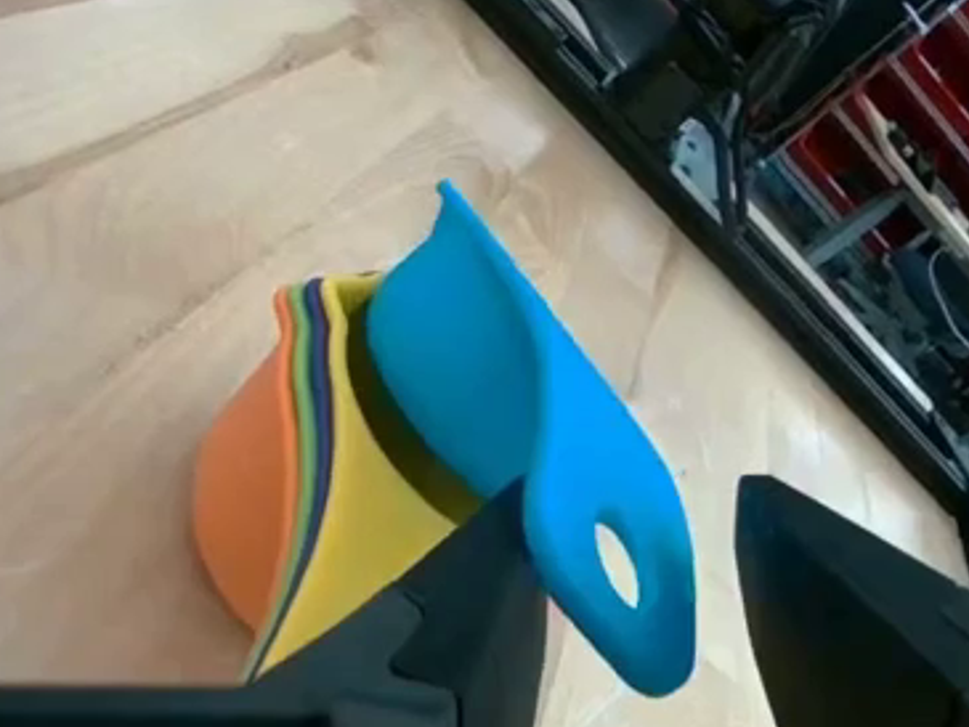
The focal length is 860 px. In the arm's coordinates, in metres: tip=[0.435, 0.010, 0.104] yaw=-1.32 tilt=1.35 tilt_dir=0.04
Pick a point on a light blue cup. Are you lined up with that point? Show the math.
Light blue cup: pixel (479, 380)
Spot straight below the gripper: (639, 509)
Gap right in the image ≈ -0.014 m
Gap up in the image ≈ 0.031 m
Image right, in the arm's axes = (cos(yaw), sin(yaw)) = (cos(-1.32), sin(-1.32)) = (0.248, -0.969)
Image up, in the arm's axes = (-sin(yaw), cos(yaw)) = (0.969, 0.248)
Move = gap right * image right + gap up * image up = -0.014 * (0.248, -0.969) + 0.031 * (0.969, 0.248) = (0.027, 0.021) m
New position = tip + move = (0.435, 0.010) + (0.027, 0.021) = (0.462, 0.031) m
Length of the move = sqrt(0.027^2 + 0.021^2) = 0.034 m
Lined up (within 0.02 m)? 0.034 >= 0.02, so no
